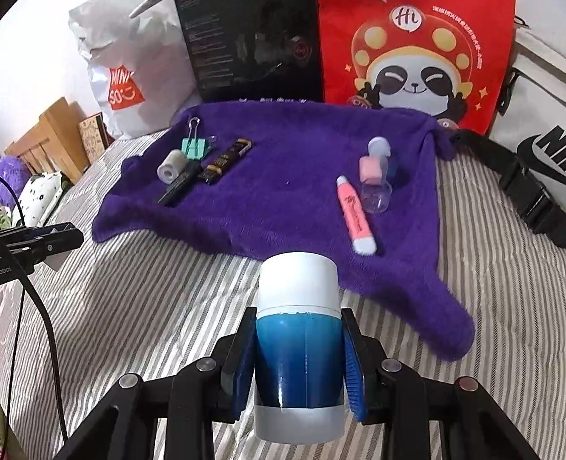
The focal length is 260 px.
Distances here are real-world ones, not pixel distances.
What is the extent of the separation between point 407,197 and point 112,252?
1.028ft

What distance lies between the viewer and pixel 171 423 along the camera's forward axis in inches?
1.89

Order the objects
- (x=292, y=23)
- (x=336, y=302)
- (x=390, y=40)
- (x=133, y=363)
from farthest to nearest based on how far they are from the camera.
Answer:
(x=292, y=23), (x=390, y=40), (x=133, y=363), (x=336, y=302)

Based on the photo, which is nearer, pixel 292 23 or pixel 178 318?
pixel 178 318

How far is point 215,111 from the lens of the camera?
0.35 metres

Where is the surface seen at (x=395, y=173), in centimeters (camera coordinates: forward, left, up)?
(24.4, -11.3, 5.8)

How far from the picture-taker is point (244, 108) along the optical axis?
0.34 metres

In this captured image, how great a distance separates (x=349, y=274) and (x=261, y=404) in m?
0.11

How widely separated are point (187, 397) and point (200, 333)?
0.427 feet

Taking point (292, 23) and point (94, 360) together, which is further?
point (292, 23)

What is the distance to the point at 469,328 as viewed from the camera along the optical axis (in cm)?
12.7

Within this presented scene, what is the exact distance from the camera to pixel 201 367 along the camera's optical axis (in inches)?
2.85

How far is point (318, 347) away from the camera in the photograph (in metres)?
0.09

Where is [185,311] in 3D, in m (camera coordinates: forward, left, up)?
(0.193, 0.079, -0.064)

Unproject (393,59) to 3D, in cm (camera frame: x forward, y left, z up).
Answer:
(23.7, -12.3, 20.1)

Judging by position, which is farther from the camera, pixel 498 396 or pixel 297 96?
pixel 297 96

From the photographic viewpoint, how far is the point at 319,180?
0.25 metres

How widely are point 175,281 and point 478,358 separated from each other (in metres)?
0.25

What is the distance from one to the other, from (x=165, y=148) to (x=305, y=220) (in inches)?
8.85

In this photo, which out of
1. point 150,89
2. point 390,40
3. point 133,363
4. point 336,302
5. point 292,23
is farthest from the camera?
point 150,89

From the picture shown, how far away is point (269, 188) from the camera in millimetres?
258

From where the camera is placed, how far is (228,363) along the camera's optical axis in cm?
7.5

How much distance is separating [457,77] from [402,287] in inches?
10.27
